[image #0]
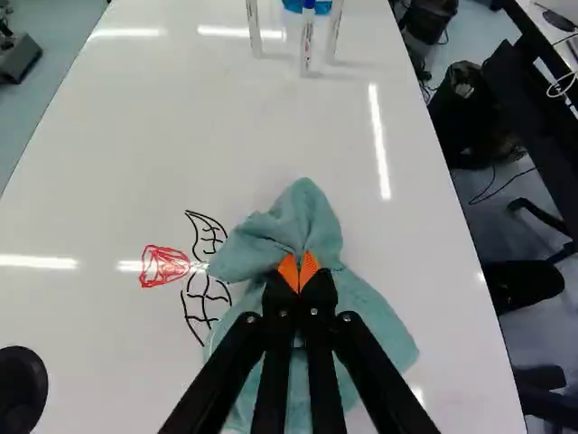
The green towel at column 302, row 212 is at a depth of 0.20 m.
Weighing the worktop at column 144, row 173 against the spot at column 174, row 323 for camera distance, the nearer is the spot at column 174, row 323.
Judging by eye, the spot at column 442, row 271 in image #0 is 0.25 m from the camera.
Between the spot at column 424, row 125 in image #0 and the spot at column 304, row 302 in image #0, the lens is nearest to the spot at column 304, row 302 in image #0.
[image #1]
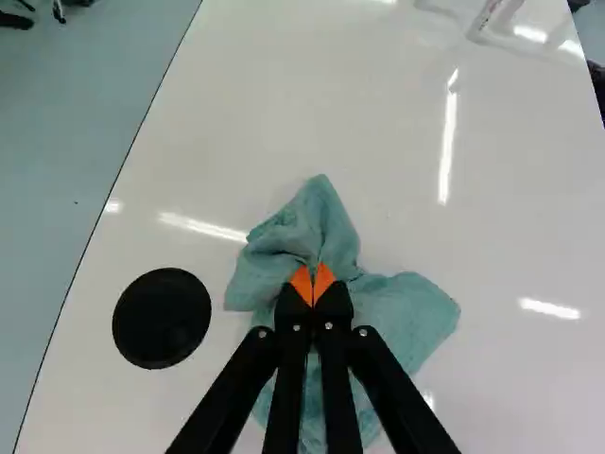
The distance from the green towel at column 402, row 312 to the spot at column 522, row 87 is 0.37 m.
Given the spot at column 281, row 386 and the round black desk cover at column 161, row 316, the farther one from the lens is the round black desk cover at column 161, row 316.
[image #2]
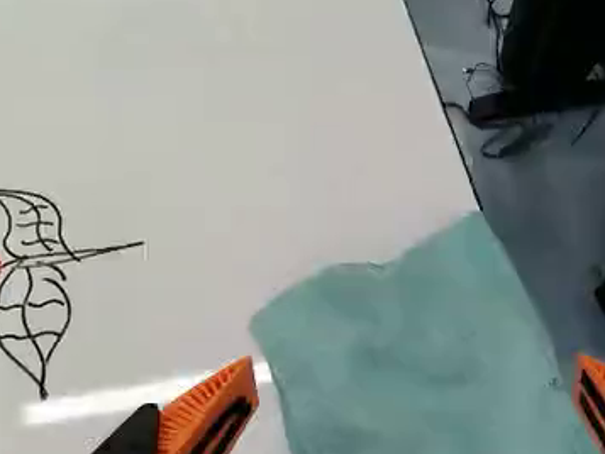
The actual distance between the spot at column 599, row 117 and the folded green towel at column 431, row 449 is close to 1.46 m.
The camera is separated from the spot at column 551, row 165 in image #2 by 1.16 m.
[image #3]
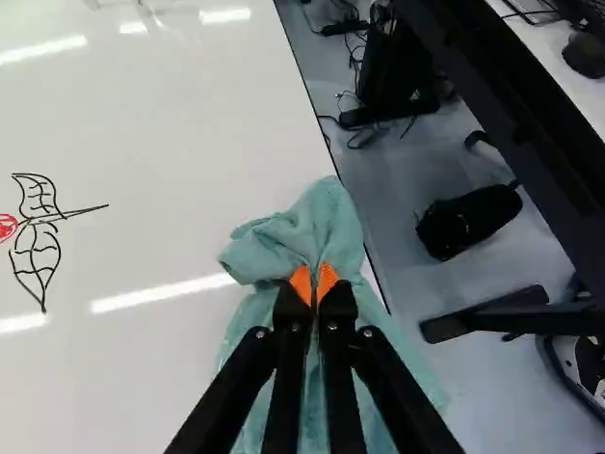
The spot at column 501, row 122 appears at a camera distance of 0.46 m.
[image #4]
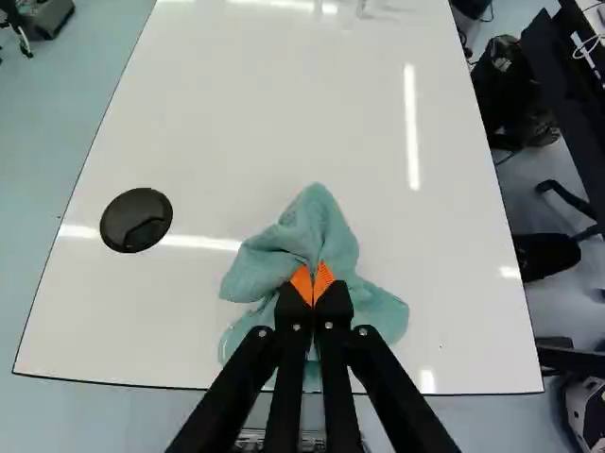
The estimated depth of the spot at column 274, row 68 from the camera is 0.38 m.
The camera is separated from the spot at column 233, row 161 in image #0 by 0.29 m.
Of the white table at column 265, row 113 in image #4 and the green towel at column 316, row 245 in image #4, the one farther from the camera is the white table.
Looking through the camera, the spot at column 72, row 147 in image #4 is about 1.16 m away.
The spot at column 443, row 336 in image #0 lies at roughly 0.23 m from the camera.
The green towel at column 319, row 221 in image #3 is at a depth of 0.18 m.
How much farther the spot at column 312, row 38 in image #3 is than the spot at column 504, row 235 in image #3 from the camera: 0.48 m.
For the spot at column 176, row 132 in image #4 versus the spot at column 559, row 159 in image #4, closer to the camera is the spot at column 176, row 132 in image #4.
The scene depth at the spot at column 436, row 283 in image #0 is 0.25 m.
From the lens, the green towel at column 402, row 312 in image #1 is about 0.20 m away.
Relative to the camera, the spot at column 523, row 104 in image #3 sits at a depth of 0.39 m.
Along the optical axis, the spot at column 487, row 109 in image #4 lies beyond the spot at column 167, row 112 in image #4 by 0.80 m.
